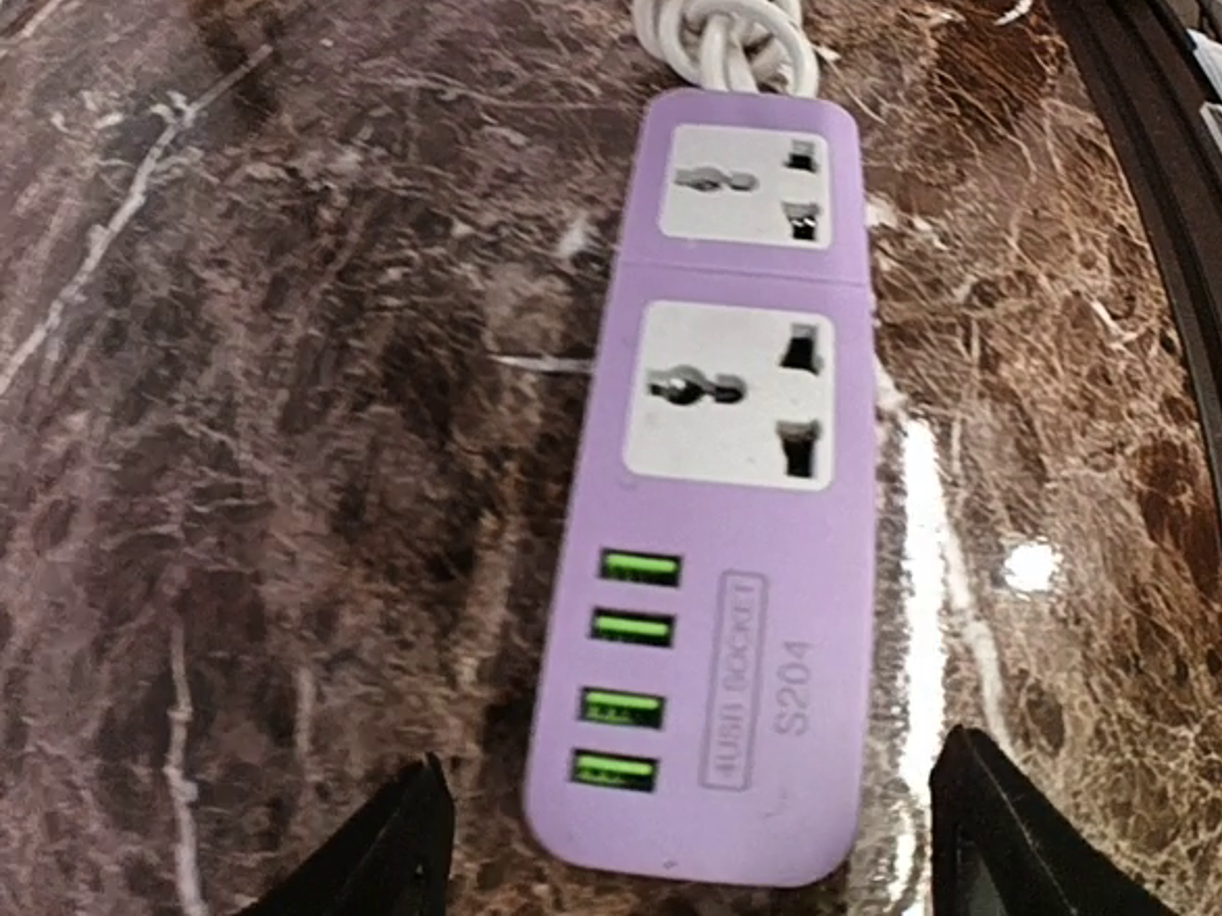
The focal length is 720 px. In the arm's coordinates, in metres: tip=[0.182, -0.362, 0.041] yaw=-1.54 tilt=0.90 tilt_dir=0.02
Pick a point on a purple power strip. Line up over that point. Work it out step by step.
Purple power strip: at (729, 785)
Where the gripper would land: (666, 797)
Error right in the picture ≈ 0.009 m
Error up in the picture ≈ 0.001 m
Picture right, in the arm's axes = (cos(yaw), sin(yaw)) = (cos(-1.54), sin(-1.54)) = (0.031, -1.000)
Picture up, in the arm's axes = (-sin(yaw), cos(yaw)) = (1.000, 0.031)
Move = error right * picture right + error up * picture up = 0.009 * (0.031, -1.000) + 0.001 * (1.000, 0.031) = (0.001, -0.009) m
Target = tip + move = (0.182, -0.362) + (0.001, -0.009) = (0.183, -0.371) m
Length of the move = sqrt(0.001^2 + (-0.009)^2) = 0.009 m
Already lined up (within 0.02 m)? 0.009 < 0.02, so yes
